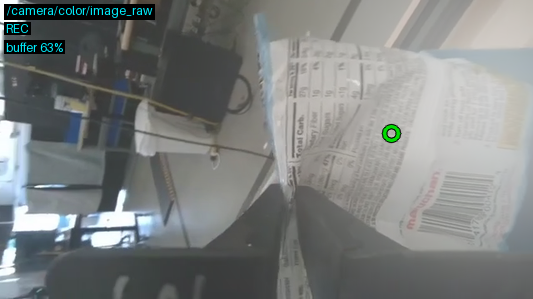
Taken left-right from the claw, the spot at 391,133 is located 4 centimeters to the right.
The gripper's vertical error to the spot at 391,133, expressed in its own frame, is 3 centimeters up.
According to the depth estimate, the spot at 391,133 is 11 centimeters from the camera.
